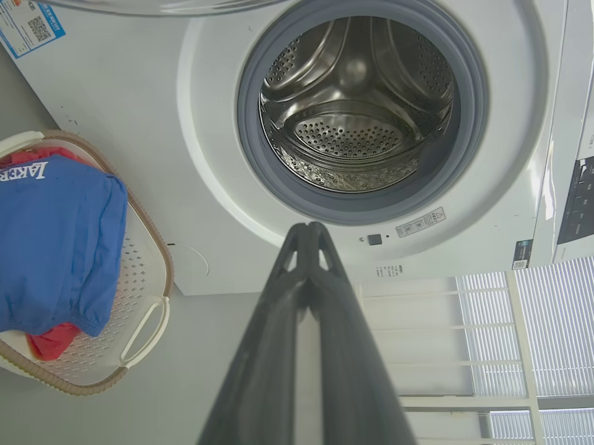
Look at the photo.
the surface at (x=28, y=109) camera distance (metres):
0.466
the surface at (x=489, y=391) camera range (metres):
1.682
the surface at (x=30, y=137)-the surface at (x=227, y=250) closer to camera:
surface at (x=30, y=137)
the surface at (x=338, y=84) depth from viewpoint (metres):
0.741
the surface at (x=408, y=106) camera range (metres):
0.730
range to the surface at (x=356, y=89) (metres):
0.743
